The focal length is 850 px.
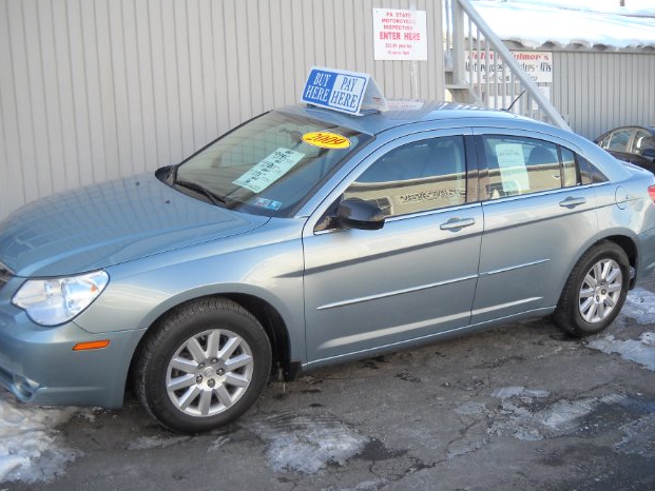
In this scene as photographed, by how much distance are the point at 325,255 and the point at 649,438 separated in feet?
6.39

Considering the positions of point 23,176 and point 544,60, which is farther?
point 544,60

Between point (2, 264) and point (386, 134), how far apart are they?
221 centimetres

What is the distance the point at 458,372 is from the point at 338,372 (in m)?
0.76

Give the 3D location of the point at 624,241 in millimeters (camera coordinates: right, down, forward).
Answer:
(2074, -26, 5963)

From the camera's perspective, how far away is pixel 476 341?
588 centimetres

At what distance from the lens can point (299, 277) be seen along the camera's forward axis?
14.6ft

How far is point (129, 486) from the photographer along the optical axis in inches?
152

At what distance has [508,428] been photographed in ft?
14.9

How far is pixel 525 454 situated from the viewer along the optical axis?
426 cm

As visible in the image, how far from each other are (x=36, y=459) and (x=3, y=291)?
821 mm

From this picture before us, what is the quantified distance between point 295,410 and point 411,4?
18.8ft

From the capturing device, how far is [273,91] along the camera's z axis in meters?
8.32

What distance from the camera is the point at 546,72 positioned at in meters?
14.8

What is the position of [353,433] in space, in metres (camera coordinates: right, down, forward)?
(0.14, 0.98, 4.43)

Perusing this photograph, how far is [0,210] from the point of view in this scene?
7.18m

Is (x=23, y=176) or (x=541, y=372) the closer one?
(x=541, y=372)

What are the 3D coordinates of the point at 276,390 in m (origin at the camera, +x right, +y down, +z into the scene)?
(-0.29, 0.84, 4.94)

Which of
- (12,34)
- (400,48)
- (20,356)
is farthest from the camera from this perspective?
(400,48)

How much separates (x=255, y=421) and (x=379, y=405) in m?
0.72

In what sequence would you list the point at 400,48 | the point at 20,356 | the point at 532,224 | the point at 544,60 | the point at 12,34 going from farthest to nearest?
the point at 544,60 > the point at 400,48 > the point at 12,34 > the point at 532,224 > the point at 20,356

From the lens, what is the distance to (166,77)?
7759mm

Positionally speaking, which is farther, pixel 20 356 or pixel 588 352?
pixel 588 352
